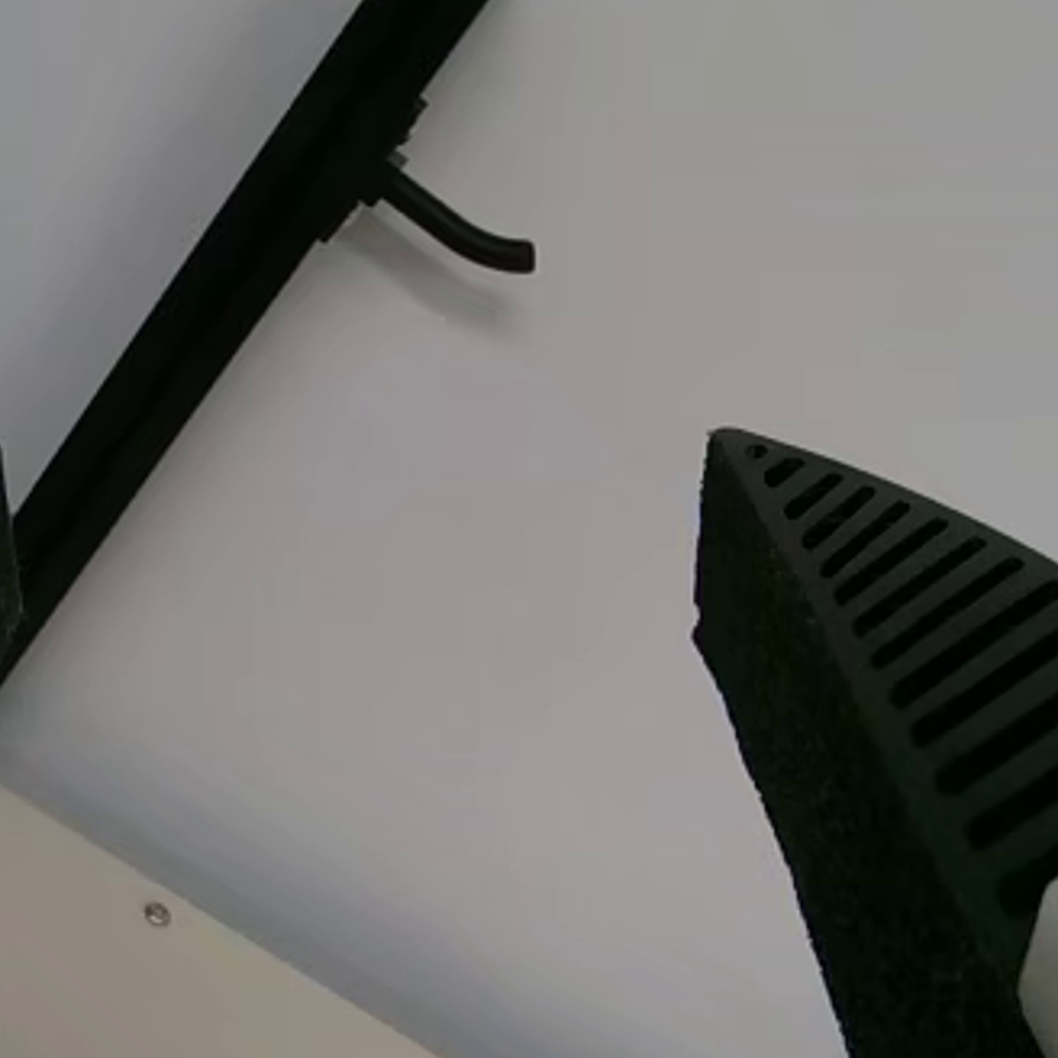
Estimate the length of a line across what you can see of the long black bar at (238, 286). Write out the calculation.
True size ≈ 4.0 cm
Edges: (192, 255), (270, 308)
Size in pixels = √((270 - 192)² + (308 - 255)²) = 94 px
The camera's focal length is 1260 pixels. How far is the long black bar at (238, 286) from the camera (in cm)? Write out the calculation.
Depth = focal length × true size / size in pixels = 1260 × 4.0 / 94 = 53.6 cm
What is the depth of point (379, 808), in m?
0.67
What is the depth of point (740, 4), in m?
0.52
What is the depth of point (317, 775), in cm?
66.3
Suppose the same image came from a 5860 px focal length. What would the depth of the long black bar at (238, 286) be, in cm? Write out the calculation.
Depth = focal length × true size / size in pixels = 5860 × 4.0 / 94 = 249.4 cm
